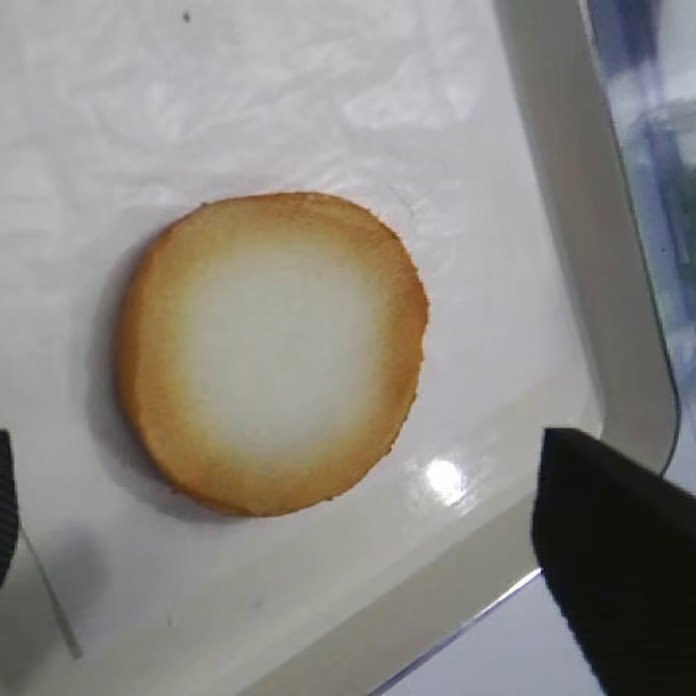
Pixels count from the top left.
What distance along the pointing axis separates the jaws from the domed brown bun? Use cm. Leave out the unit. 9.8
